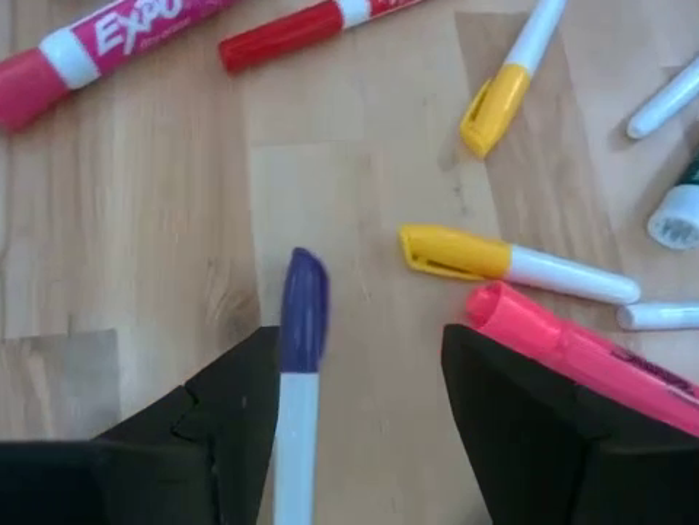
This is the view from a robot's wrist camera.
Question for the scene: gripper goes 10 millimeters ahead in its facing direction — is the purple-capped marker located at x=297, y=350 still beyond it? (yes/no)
Yes.

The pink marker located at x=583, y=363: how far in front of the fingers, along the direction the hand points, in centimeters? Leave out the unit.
3.2

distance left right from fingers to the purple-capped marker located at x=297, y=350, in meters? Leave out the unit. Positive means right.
-0.018

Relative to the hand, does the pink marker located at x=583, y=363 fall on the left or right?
right

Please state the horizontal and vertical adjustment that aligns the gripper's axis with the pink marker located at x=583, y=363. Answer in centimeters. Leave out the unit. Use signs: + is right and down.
7.1, 2.3

